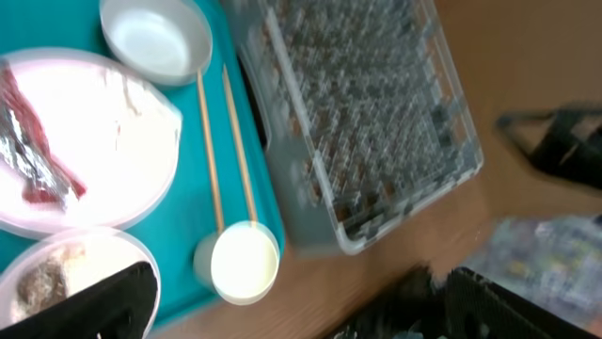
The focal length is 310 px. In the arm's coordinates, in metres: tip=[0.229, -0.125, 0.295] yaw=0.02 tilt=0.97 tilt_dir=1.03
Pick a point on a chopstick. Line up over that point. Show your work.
Chopstick: at (224, 73)
Spot straight below the gripper: (126, 271)
Gap right in the image ≈ 0.077 m
Gap up in the image ≈ 0.268 m
Image right, in the arm's axes = (cos(yaw), sin(yaw)) = (cos(0.02), sin(0.02)) = (1.000, 0.020)
Image up, in the arm's axes = (-sin(yaw), cos(yaw)) = (-0.020, 1.000)
Move = gap right · image right + gap up · image up = 0.077 · (1.000, 0.020) + 0.268 · (-0.020, 1.000) = (0.072, 0.270) m
Goal = tip + move = (0.229, -0.125) + (0.072, 0.270) = (0.301, 0.145) m
Distance to move = √(0.072² + 0.270²) = 0.279 m
Lined up to begin with (within 0.02 m)? 0.279 ≥ 0.02, so no
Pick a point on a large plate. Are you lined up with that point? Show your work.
Large plate: at (116, 146)
Spot straight below the gripper: (126, 271)
Gap right in the image ≈ -0.033 m
Gap up in the image ≈ 0.130 m
Image right, in the arm's axes = (cos(yaw), sin(yaw)) = (cos(0.02), sin(0.02)) = (1.000, 0.020)
Image up, in the arm's axes = (-sin(yaw), cos(yaw)) = (-0.020, 1.000)
Move = gap right · image right + gap up · image up = -0.033 · (1.000, 0.020) + 0.130 · (-0.020, 1.000) = (-0.036, 0.129) m
Goal = tip + move = (0.229, -0.125) + (-0.036, 0.129) = (0.193, 0.004) m
Distance to move = √((-0.036)² + 0.129²) = 0.134 m
Lined up (within 0.02 m)? 0.134 ≥ 0.02, so no
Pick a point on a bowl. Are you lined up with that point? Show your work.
Bowl: at (155, 29)
Spot straight below the gripper: (126, 271)
Gap right in the image ≈ -0.020 m (measured in the arm's xy plane; from this camera angle, the point appears right of the landing spot)
Gap up in the image ≈ 0.287 m
Image right, in the arm's axes = (cos(yaw), sin(yaw)) = (cos(0.02), sin(0.02)) = (1.000, 0.020)
Image up, in the arm's axes = (-sin(yaw), cos(yaw)) = (-0.020, 1.000)
Move = gap right · image right + gap up · image up = -0.020 · (1.000, 0.020) + 0.287 · (-0.020, 1.000) = (-0.026, 0.287) m
Goal = tip + move = (0.229, -0.125) + (-0.026, 0.287) = (0.203, 0.162) m
Distance to move = √((-0.026)² + 0.287²) = 0.288 m
Lined up (within 0.02 m)? 0.288 ≥ 0.02, so no
